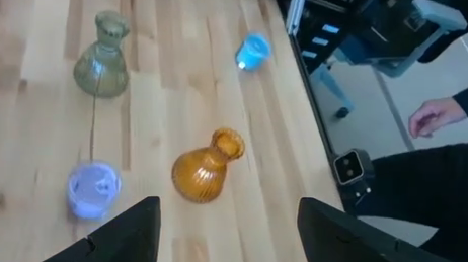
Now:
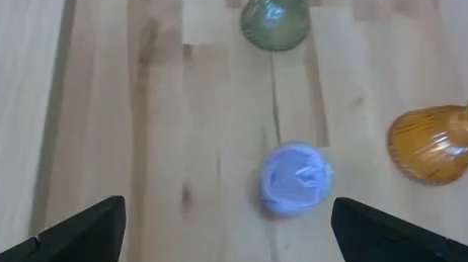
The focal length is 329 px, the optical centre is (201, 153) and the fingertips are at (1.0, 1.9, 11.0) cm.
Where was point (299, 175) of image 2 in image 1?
[98, 185]
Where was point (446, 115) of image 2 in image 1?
[203, 153]
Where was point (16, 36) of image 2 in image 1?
out of view
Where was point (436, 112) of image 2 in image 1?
[198, 151]
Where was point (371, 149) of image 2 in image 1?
[161, 176]
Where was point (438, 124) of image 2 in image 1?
[198, 159]
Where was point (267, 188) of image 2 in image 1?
[71, 193]
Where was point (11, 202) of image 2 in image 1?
out of view
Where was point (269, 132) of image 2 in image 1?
[84, 156]
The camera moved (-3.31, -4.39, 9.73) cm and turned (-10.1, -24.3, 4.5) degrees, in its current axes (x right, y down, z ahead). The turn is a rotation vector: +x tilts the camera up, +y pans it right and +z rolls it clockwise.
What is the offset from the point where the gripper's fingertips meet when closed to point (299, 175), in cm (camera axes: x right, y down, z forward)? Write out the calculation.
Match in image 1: (98, 185)
Lens distortion: small
Without the rotation = (98, 185) rotated by (10.1, 24.3, -4.5) degrees = (242, 128)
Shift in x = 242 − 299 = -57 px
Pixels from centre = 242 − 201 = 41 px
Depth = (focal length × move right − pixels from centre × move ahead) ÷ shift = (329 × (-3.31) − 41 × 9.73) ÷ (-57) = (-1088.99 − 398.93) ÷ (-57) = -1487.92 ÷ (-57) = 26.1 cm
Right of the camera = (x − centre x) × depth ÷ focal length = (299 − 201) × 26.1 ÷ 329 = 7.8 cm
Down from the camera = (y − centre y) × depth ÷ focal length = (175 − 153) × 26.1 ÷ 329 = 1.7 cm
From the fingertips = (right, down, depth) − fingertips = (7.8, 1.7, 26.1) − (1.0, 1.9, 11.0) = (6.8, -0.2, 15.1) cm
If I closed now, would that point be between the fingertips? no
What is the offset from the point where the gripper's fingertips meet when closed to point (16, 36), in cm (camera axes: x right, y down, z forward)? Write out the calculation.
Match in image 1: out of view, so can't triangulate
Estimated depth ≈ 17.1 cm
Right of the camera = (x − centre x) × depth ÷ focal length = (16 − 201) × 17.1 ÷ 329 = -9.6 cm
Down from the camera = (y − centre y) × depth ÷ focal length = (36 − 153) × 17.1 ÷ 329 = -6.1 cm
From the fingertips = (right, down, depth) − fingertips = (-9.6, -6.1, 17.1) − (1.0, 1.9, 11.0) = (-10.6, -8.0, 6.1) cm
If I closed now, would that point be between the fingertips? no
